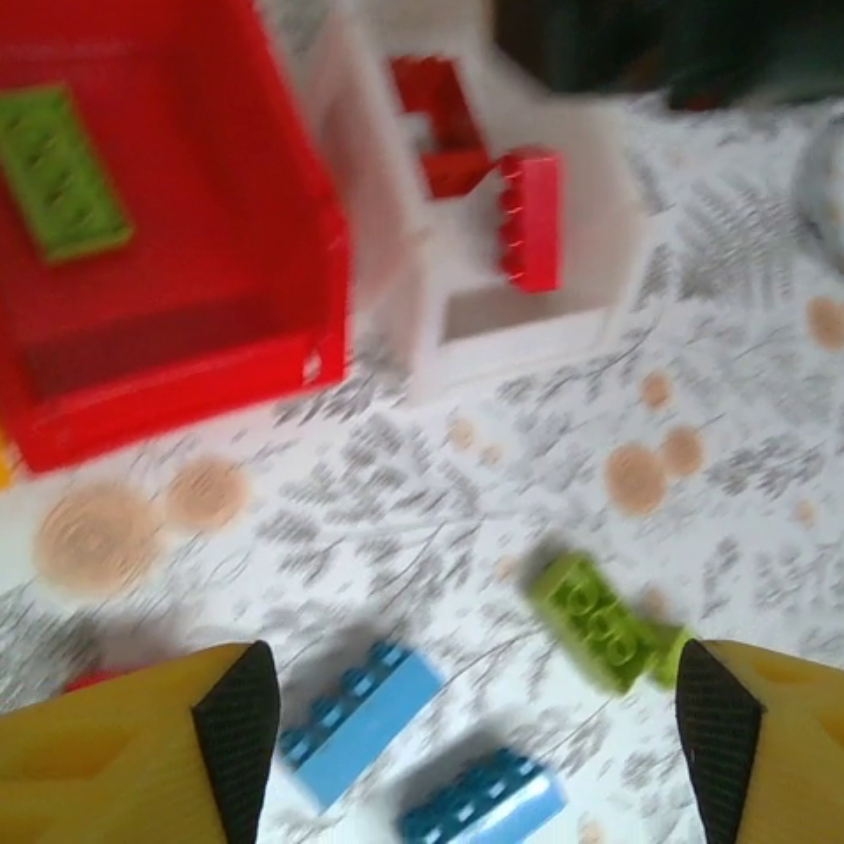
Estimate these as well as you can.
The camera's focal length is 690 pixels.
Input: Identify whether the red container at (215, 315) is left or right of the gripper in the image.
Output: left
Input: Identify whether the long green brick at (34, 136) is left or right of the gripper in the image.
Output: left
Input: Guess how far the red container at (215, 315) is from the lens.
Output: 11.3 inches
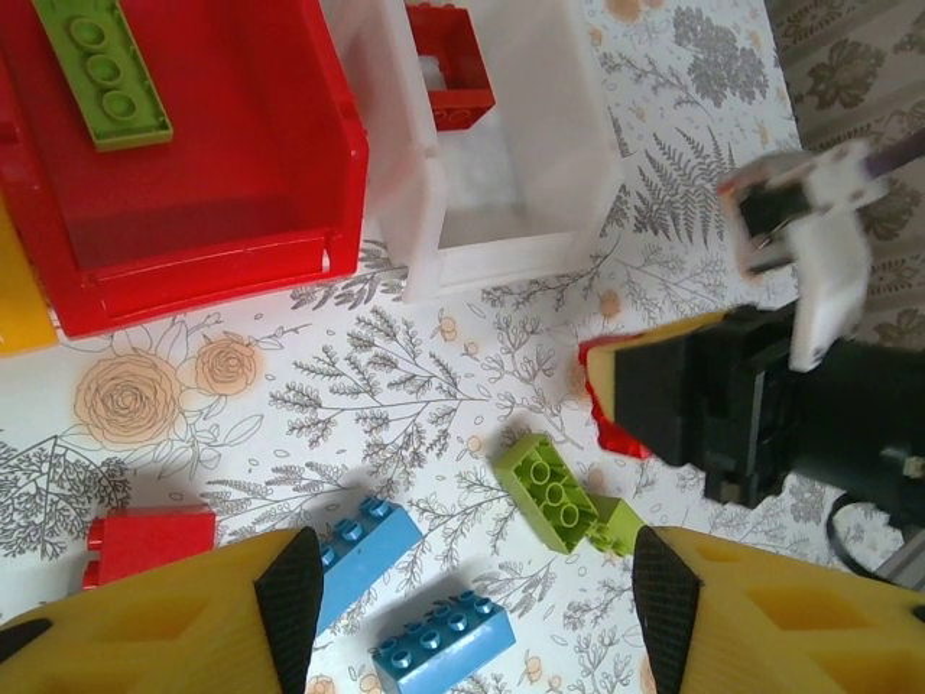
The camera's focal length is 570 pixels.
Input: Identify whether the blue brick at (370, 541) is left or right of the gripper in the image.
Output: left
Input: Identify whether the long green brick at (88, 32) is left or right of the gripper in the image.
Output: left
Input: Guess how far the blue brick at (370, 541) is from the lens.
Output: 10.0 inches
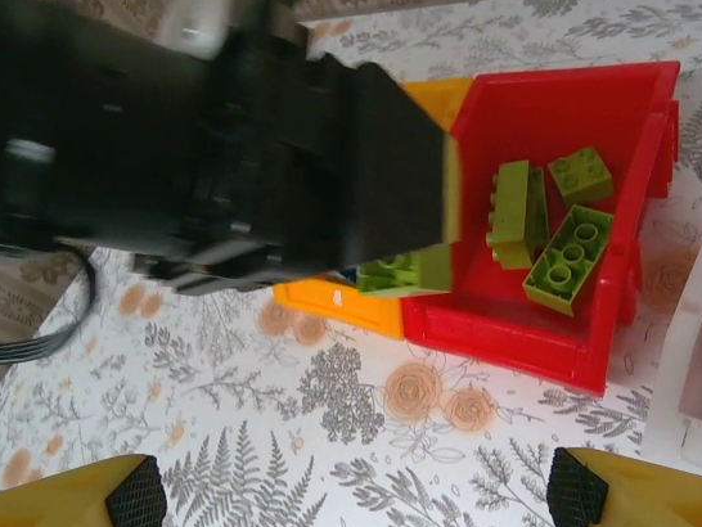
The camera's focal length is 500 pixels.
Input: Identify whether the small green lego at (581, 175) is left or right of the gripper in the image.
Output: right
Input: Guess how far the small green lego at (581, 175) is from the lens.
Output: 12.9 inches
